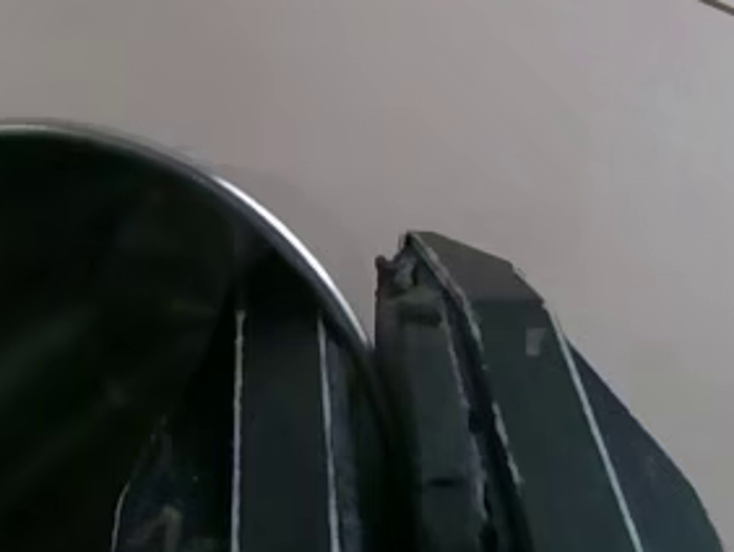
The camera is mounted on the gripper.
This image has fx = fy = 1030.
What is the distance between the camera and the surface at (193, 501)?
roughly 6.5 centimeters

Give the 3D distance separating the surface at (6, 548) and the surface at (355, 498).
roughly 6.0 centimeters

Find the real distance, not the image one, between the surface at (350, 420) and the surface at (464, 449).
roughly 0.8 centimeters

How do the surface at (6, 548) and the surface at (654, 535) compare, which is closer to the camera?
the surface at (654, 535)

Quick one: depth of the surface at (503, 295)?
roughly 8.0 centimeters

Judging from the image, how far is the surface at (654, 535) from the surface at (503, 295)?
roughly 2.2 centimeters

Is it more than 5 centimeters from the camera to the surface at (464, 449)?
yes

